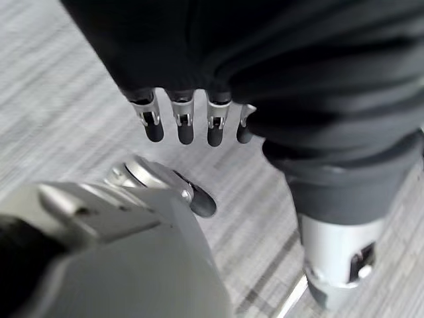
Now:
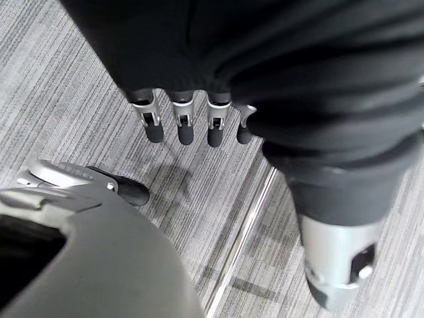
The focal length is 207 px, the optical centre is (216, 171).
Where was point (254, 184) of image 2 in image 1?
hidden
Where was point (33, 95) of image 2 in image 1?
hidden
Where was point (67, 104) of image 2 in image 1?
hidden
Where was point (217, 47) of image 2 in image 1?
on the gripper
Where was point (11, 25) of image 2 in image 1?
hidden
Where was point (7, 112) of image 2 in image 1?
hidden
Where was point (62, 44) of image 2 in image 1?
hidden
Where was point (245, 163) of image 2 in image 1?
hidden
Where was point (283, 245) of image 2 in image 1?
hidden
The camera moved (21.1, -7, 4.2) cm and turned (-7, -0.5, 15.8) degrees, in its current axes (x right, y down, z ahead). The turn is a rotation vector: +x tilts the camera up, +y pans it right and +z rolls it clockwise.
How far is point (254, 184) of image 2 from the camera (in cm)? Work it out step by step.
Match in image 1: hidden, so can't triangulate
Depth by eye ≈ 68.8 cm
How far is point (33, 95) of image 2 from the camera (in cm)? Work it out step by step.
Match in image 1: hidden, so can't triangulate
Depth by eye ≈ 51.0 cm
